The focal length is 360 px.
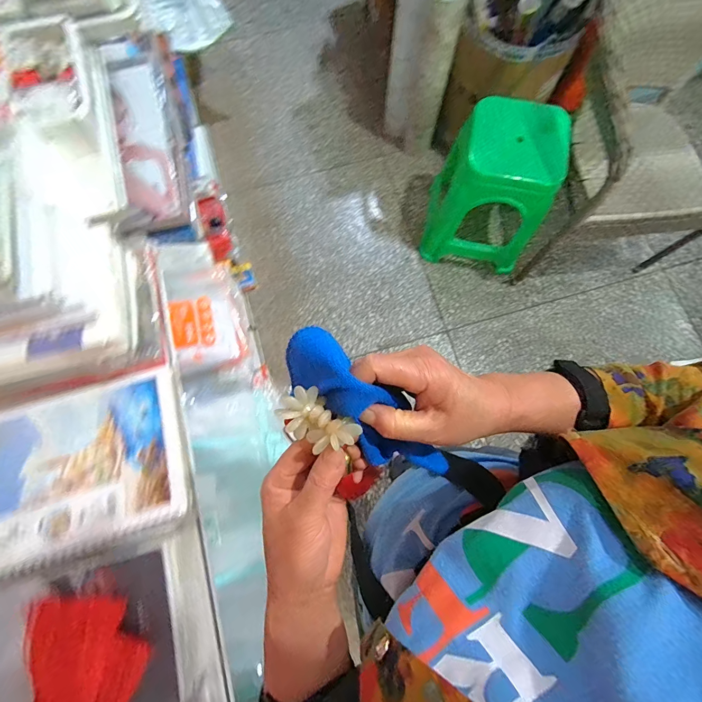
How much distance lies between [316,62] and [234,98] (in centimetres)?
41.0

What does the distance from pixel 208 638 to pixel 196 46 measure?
1.73 meters

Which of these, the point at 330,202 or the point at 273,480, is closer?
the point at 273,480

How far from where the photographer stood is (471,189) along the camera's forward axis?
1.09 m

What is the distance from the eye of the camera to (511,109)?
3.404ft

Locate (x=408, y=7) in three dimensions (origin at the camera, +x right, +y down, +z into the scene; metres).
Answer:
(0.175, -1.040, 1.076)

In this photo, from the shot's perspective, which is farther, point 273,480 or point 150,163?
point 150,163

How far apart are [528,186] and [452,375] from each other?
102.4 centimetres

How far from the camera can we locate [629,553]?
0.20m

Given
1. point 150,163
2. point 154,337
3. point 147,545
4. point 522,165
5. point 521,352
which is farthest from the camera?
point 521,352

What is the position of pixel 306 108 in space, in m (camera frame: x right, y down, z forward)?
(-0.195, -1.071, 1.567)

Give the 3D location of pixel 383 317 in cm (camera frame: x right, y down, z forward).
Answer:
(12.5, -12.9, 136.9)

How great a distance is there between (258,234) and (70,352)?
1.08m

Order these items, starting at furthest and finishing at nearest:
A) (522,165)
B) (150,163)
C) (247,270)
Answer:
(247,270) → (522,165) → (150,163)

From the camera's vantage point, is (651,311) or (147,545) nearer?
(147,545)

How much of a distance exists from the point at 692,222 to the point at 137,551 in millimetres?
1509

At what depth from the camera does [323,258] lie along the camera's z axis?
1.42 m

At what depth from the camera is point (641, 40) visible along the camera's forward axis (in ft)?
3.24

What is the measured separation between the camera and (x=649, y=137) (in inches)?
42.08

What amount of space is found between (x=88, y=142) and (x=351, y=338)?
3.121ft

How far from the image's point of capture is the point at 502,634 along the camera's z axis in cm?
20.5

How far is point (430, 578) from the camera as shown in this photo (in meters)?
0.25

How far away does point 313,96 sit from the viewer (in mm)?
1577
